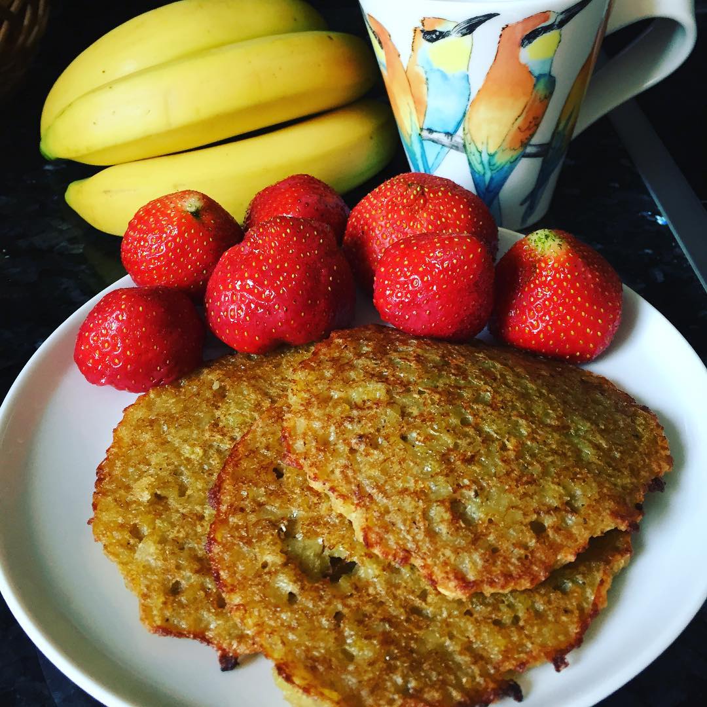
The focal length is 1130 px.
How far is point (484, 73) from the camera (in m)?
0.398
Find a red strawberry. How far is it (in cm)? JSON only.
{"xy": [412, 218], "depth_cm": 39.9}
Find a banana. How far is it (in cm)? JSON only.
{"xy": [213, 96], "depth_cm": 44.1}
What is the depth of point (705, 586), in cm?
32.5
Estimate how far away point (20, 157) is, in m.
0.538
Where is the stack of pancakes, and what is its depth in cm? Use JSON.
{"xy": [380, 513], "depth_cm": 32.5}
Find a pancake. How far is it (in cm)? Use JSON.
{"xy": [471, 453], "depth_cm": 33.8}
